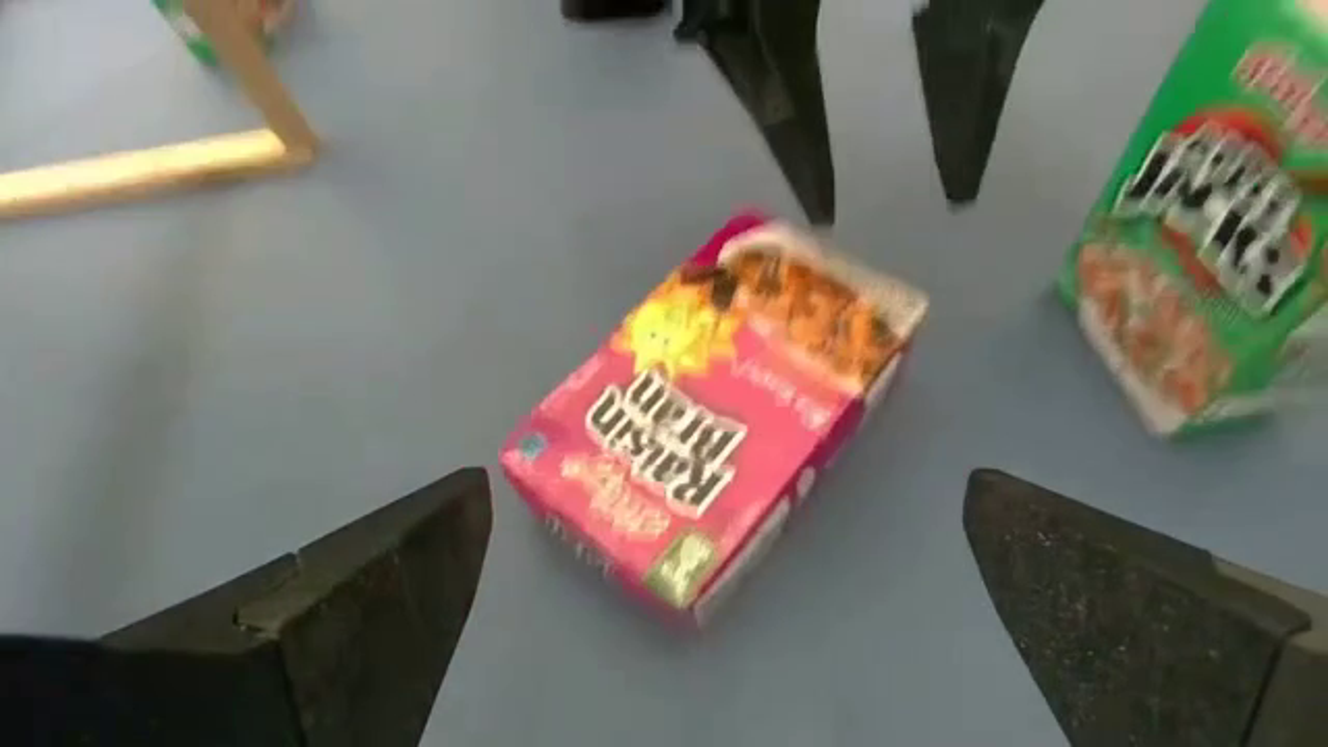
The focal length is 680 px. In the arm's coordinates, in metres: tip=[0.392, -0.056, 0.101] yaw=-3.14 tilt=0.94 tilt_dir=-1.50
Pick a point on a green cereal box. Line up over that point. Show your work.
Green cereal box: pixel (1196, 272)
Where the gripper would land: (739, 650)
Error right in the picture ≈ 0.134 m
Error up in the picture ≈ 0.085 m
Picture right, in the arm's axes = (cos(yaw), sin(yaw)) = (cos(-3.14), sin(-3.14)) = (-1.000, -0.002)
Picture up, in the arm's axes = (-sin(yaw), cos(yaw)) = (0.002, -1.000)
Move = error right × picture right + error up × picture up = 0.134 × (-1.000, -0.002) + 0.085 × (0.002, -1.000) = (-0.134, -0.085) m
Target = tip + move = (0.392, -0.056) + (-0.134, -0.085) = (0.258, -0.141) m
Length of the move = √((-0.134)² + (-0.085)²) = 0.159 m
Already lined up (within 0.02 m)? 0.159 ≥ 0.02, so no
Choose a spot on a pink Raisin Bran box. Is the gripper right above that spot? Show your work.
Pink Raisin Bran box: pixel (667, 457)
Where the gripper would land: (739, 650)
Error right in the picture ≈ -0.018 m
Error up in the picture ≈ 0.045 m
Picture right, in the arm's axes = (cos(yaw), sin(yaw)) = (cos(-3.14), sin(-3.14)) = (-1.000, -0.002)
Picture up, in the arm's axes = (-sin(yaw), cos(yaw)) = (0.002, -1.000)
Move = error right × picture right + error up × picture up = -0.018 × (-1.000, -0.002) + 0.045 × (0.002, -1.000) = (0.018, -0.045) m
Target = tip + move = (0.392, -0.056) + (0.018, -0.045) = (0.410, -0.101) m
Length of the move = √(0.018² + (-0.045)²) = 0.048 m
Lined up (within 0.02 m)? 0.048 ≥ 0.02, so no
